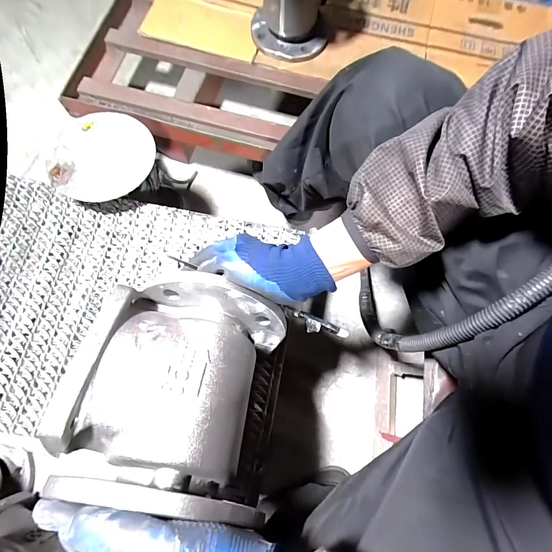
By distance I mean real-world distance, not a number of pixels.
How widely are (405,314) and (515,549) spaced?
0.472 meters

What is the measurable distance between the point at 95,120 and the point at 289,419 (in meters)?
0.635

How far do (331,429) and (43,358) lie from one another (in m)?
0.506

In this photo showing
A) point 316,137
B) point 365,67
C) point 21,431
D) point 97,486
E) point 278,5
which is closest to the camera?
point 97,486

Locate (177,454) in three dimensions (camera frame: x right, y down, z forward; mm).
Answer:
(-78, 141, 252)

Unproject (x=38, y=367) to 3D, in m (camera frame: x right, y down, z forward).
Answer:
(-0.342, 0.132, 0.459)

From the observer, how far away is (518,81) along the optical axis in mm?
216

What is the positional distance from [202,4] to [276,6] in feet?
0.612

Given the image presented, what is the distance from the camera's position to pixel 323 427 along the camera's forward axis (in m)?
0.621

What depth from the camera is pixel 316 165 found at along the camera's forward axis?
16.01 inches

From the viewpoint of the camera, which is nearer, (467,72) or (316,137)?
(316,137)

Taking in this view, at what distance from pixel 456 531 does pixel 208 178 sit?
0.766 metres

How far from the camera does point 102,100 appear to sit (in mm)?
690

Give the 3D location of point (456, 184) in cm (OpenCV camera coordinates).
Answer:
(13.7, -7.0, 24.2)

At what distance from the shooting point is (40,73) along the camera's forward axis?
34.05 inches

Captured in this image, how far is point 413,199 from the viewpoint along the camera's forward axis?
0.270 metres

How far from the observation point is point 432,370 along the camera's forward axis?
1.420 feet

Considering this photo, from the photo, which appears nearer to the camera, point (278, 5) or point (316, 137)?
point (316, 137)

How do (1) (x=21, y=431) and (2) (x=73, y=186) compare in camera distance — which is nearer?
(1) (x=21, y=431)

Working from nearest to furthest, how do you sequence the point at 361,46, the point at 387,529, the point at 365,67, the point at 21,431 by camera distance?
1. the point at 387,529
2. the point at 365,67
3. the point at 21,431
4. the point at 361,46

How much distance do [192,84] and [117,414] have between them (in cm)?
81.1

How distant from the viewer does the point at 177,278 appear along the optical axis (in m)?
0.319

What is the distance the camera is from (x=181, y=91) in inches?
33.50
